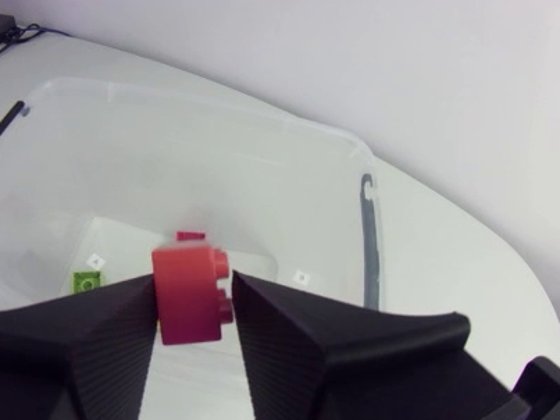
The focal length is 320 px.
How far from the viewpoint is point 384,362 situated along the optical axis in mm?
46

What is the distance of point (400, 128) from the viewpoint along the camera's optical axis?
0.472 meters

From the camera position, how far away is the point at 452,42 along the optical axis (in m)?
0.369

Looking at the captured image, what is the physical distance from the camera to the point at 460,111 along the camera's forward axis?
42.7 centimetres

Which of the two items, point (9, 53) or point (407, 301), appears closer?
point (407, 301)

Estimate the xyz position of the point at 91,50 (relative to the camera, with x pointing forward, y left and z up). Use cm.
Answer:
(50.0, 36.8, 33.1)

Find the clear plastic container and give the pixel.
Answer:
[6, 227]

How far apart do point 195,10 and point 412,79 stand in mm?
356

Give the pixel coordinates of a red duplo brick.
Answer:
(191, 285)

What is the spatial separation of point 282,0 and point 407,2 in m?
0.186

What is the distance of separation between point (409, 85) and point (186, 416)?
0.499m

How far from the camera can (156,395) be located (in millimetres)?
245

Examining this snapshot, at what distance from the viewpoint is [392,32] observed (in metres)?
0.387

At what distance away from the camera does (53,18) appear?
1.483ft

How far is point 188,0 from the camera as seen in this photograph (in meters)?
0.415

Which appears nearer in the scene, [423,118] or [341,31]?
[341,31]

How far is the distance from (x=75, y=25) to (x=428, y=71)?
2.149 ft

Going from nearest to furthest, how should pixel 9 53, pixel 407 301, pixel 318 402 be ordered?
pixel 318 402 < pixel 407 301 < pixel 9 53

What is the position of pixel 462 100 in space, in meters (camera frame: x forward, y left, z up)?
(0.416, -0.296, 0.159)
